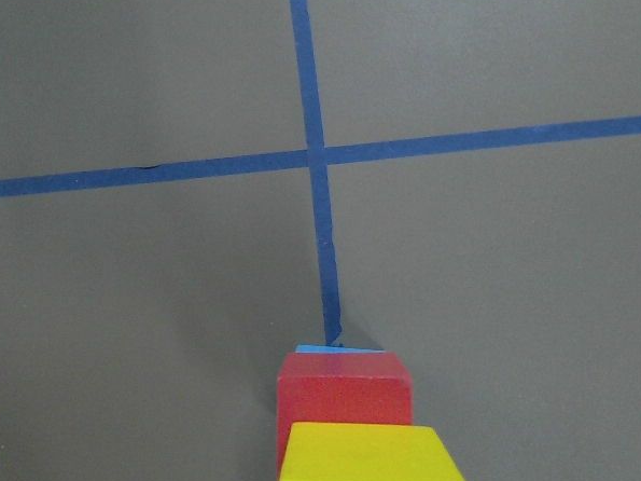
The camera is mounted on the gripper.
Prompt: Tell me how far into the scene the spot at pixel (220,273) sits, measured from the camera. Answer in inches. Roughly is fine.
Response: 11 in

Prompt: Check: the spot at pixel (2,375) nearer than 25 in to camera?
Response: Yes

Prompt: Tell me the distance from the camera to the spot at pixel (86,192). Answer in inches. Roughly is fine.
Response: 11 in

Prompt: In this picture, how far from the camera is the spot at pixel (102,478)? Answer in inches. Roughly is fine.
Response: 11 in

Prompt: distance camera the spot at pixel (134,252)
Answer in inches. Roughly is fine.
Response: 11 in

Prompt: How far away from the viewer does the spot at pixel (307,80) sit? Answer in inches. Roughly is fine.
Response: 11 in

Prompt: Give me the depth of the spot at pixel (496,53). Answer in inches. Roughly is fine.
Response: 11 in

